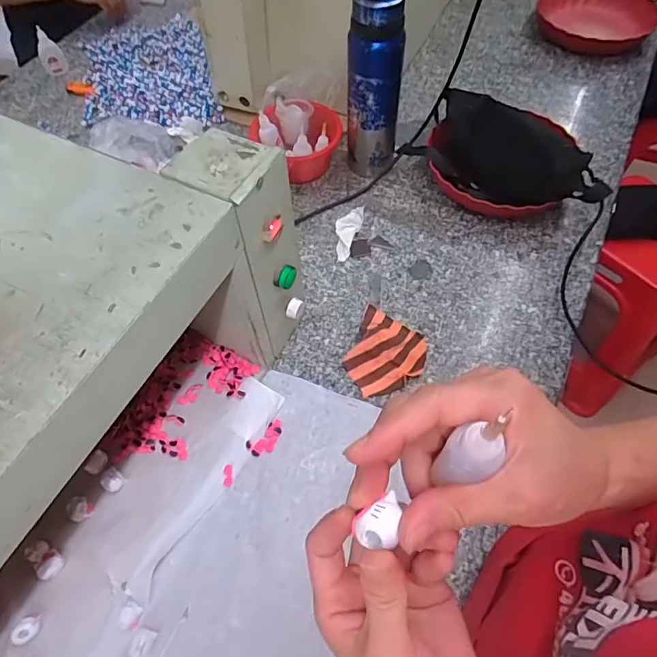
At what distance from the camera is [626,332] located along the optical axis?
3.720 feet

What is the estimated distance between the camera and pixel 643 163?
1680mm

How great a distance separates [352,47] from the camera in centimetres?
67.1

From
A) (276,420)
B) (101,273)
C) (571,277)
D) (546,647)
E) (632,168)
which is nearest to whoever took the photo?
(546,647)

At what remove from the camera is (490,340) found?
66.7 cm

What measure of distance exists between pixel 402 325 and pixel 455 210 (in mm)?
243

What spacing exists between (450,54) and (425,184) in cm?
39.6

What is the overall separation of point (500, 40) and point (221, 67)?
61.7cm

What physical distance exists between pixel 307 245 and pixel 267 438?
32.0 cm

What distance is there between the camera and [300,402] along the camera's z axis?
0.622 metres

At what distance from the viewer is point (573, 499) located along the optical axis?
217mm

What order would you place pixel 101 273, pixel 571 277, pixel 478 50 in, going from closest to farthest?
pixel 101 273 < pixel 571 277 < pixel 478 50

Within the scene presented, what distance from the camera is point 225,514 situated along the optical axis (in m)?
0.555

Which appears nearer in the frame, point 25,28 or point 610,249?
point 610,249

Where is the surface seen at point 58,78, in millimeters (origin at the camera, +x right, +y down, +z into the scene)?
(-566, -525, 1018)

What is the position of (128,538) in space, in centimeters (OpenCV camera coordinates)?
(-21.8, 22.9, 52.7)

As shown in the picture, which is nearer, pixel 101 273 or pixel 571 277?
pixel 101 273

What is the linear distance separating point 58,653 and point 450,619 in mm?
427

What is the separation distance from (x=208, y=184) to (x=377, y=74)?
387mm

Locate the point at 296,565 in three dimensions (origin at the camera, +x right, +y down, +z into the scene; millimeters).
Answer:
(-35, 258, 527)

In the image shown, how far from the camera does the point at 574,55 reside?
1005 millimetres

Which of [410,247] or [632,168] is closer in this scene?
[410,247]

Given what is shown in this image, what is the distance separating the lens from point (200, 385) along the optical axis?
62.2 cm
